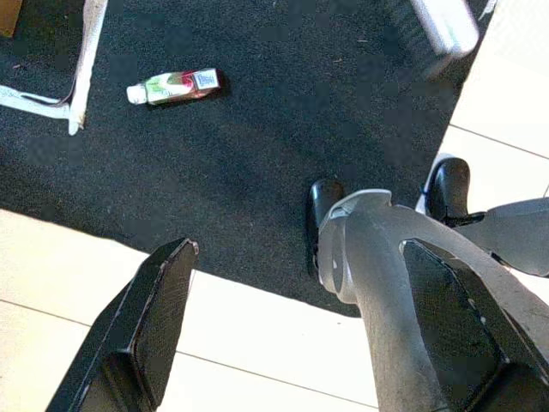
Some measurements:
Operator: need width of the small bottle
[millimetres]
Robot: 44
Operator: Report the longest visible dimension of the small bottle. [millimetres]
Robot: 162
Operator: Guess how far the small bottle is from the lens. [millimetres]
Robot: 585
